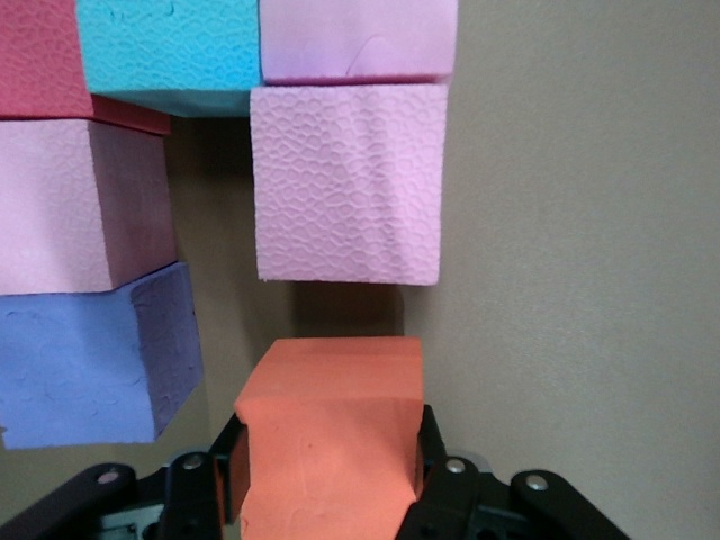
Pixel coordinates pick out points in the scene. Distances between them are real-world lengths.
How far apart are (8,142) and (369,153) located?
12.0 cm

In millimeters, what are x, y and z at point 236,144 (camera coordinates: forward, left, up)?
(197, 57, 59)

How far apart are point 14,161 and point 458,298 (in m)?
0.175

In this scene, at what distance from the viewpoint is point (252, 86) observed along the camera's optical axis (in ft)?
0.436

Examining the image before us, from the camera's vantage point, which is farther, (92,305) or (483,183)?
(483,183)

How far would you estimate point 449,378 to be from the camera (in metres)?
0.207

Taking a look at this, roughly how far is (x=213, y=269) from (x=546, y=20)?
0.179m

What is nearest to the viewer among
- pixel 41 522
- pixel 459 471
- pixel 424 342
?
pixel 41 522

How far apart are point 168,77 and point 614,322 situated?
19.9 cm

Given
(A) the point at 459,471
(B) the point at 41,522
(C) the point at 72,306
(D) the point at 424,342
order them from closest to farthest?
(B) the point at 41,522 → (A) the point at 459,471 → (C) the point at 72,306 → (D) the point at 424,342

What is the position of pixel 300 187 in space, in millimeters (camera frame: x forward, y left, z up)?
(135, 19, 27)

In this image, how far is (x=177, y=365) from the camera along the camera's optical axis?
192mm

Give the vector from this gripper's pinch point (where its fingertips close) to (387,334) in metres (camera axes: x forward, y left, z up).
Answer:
(0.043, -0.022, 0.034)

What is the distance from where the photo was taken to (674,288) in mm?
185

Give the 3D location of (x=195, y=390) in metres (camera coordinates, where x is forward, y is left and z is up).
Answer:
(0.228, 0.088, -0.061)

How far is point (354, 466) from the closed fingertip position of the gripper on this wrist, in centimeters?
2.8

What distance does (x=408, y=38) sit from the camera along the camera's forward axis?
12.6cm

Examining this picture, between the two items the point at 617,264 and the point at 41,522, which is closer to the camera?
the point at 41,522

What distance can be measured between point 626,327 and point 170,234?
21.1 cm

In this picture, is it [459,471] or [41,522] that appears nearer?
[41,522]

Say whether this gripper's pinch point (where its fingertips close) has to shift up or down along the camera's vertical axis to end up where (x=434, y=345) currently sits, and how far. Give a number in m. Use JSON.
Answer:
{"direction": "up", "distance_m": 0.029}

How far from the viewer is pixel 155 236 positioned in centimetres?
18.9

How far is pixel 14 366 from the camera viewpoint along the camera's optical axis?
0.161 meters

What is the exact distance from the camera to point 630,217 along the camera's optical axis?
0.182 meters

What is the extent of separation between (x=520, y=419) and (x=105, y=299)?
0.185 metres

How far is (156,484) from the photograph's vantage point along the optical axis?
0.112 meters

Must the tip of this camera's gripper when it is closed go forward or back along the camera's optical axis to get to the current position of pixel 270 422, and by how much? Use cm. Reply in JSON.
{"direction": "back", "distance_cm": 2.7}
